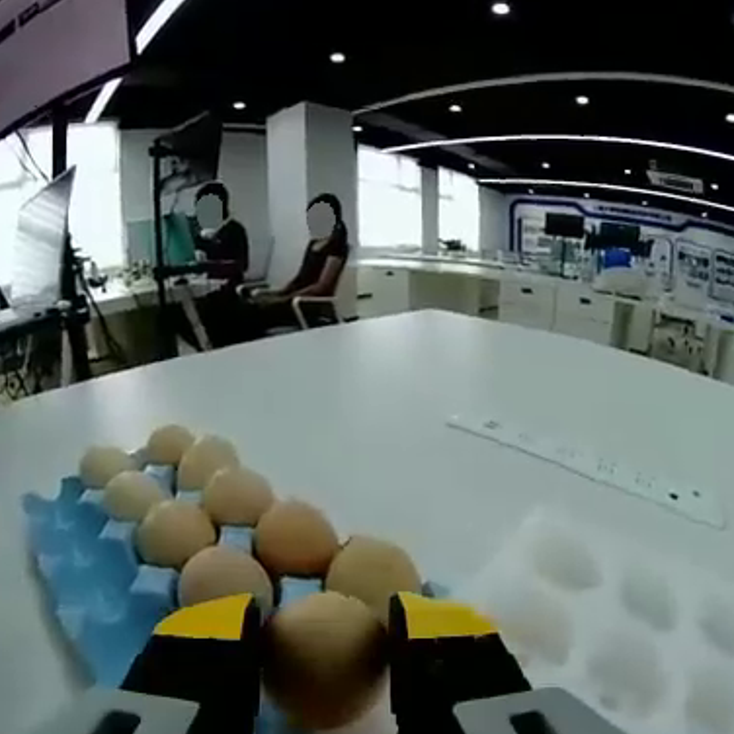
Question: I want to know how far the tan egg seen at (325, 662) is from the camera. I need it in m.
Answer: 0.091 metres

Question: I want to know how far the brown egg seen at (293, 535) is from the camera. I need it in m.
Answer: 0.186 metres

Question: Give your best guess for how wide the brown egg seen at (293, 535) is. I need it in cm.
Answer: 3.9 centimetres

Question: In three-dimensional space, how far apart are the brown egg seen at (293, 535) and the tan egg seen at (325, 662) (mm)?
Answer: 96 millimetres

